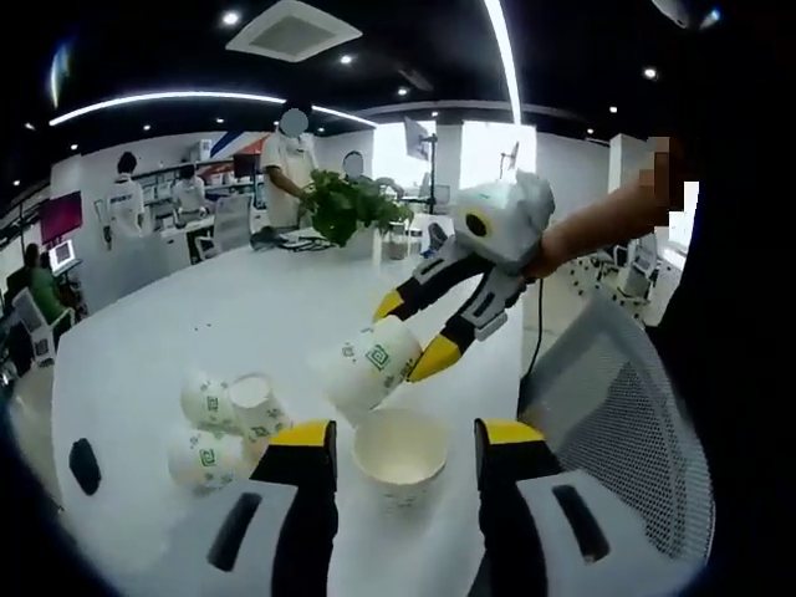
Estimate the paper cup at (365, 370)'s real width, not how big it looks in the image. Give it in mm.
53 mm
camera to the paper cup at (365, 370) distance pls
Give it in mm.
190 mm
